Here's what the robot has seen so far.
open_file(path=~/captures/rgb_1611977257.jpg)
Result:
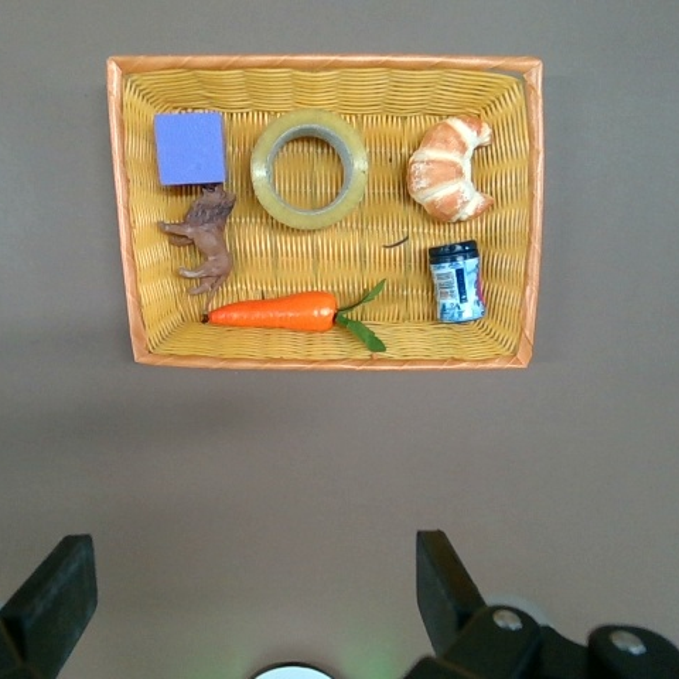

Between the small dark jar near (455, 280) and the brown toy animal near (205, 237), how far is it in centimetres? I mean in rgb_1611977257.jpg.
About 24.8 cm.
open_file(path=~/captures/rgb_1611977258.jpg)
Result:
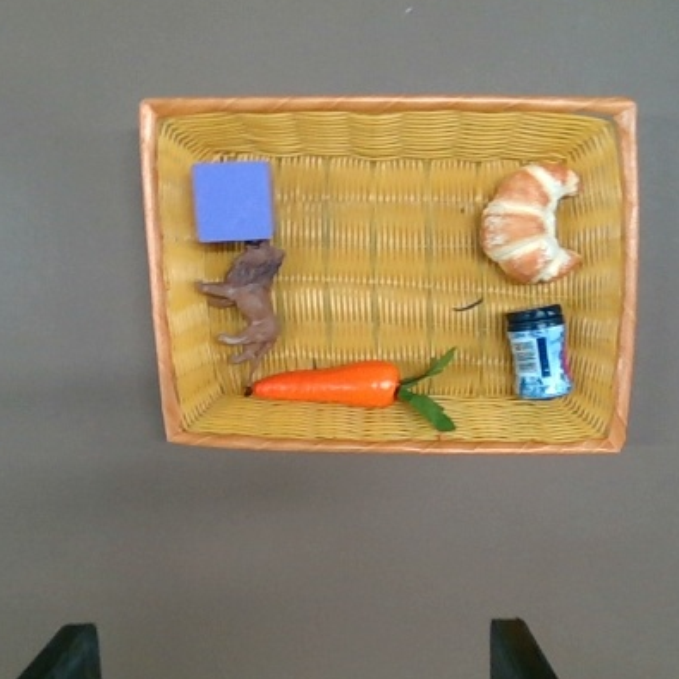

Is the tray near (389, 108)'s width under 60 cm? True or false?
True.
